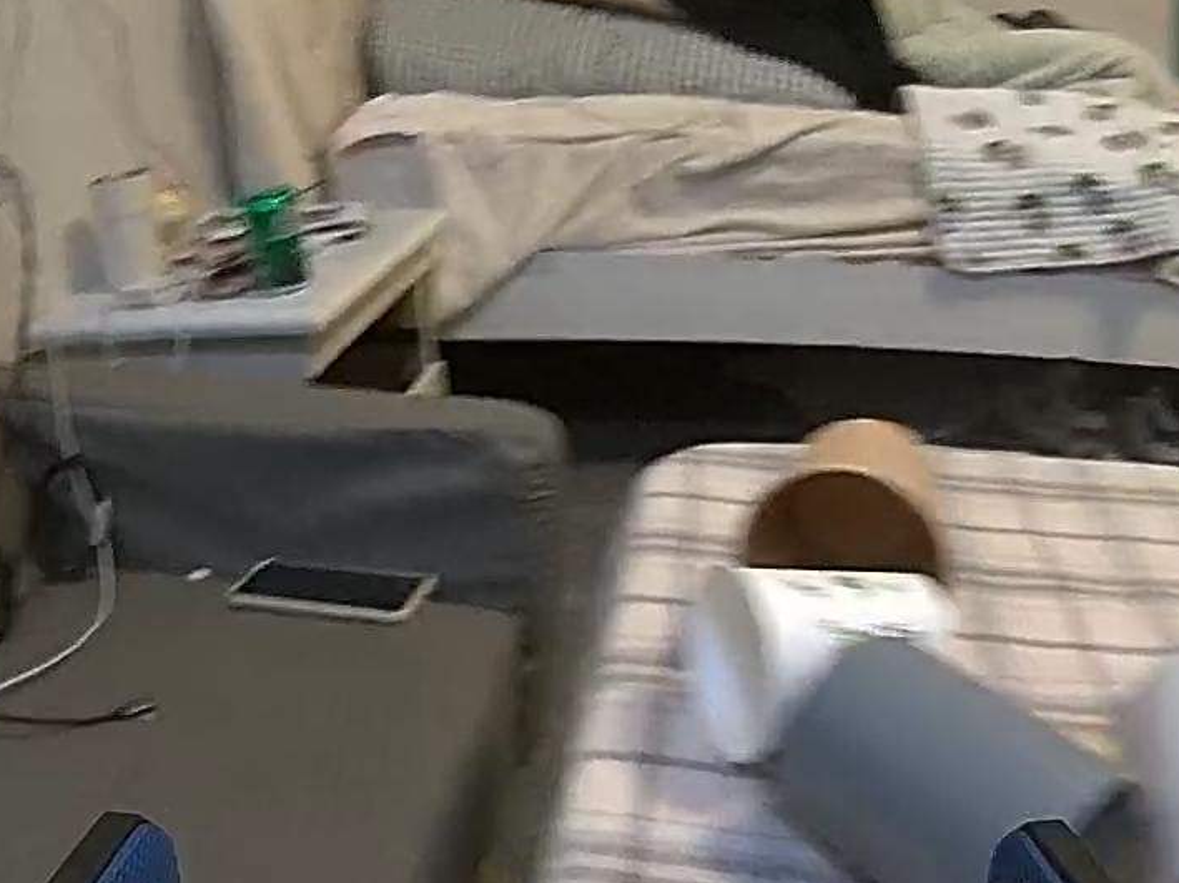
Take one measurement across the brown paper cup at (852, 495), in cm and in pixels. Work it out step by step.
Real size ~ 6.7 cm
Edges: (770, 489), (937, 502)
Apparent size = sqrt((937 - 770)**2 + (502 - 489)**2) = 168 px
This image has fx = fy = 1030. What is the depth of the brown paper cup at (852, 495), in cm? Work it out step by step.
Depth = focal length * real size / apparent size = 1030 * 6.7 / 168 = 41.1 cm
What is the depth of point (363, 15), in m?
1.619
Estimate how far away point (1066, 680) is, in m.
0.394
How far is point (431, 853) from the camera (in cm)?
60.3
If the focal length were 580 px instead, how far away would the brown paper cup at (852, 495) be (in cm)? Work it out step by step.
Depth = focal length * real size / apparent size = 580 * 6.7 / 168 = 23.1 cm
